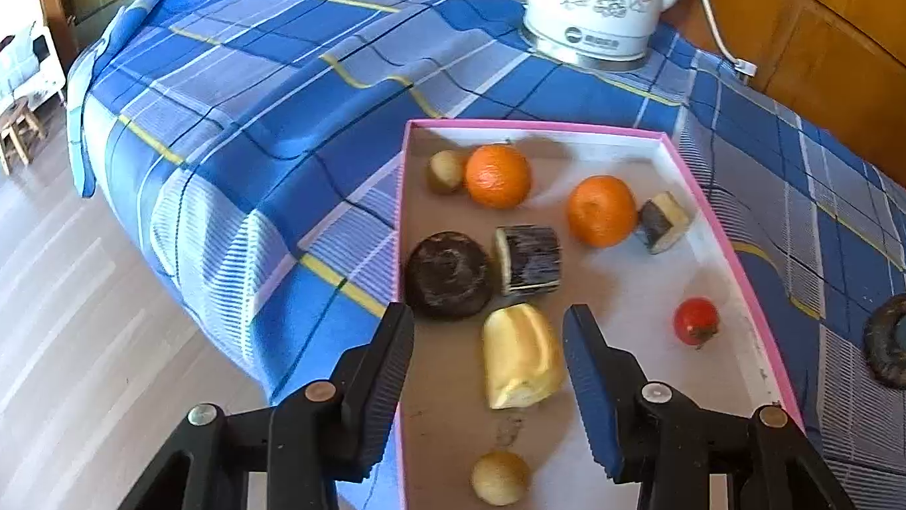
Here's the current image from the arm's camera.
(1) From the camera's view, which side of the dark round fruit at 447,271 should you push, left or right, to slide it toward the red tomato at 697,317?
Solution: left
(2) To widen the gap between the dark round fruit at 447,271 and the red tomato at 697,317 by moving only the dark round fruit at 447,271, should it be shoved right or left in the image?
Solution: left
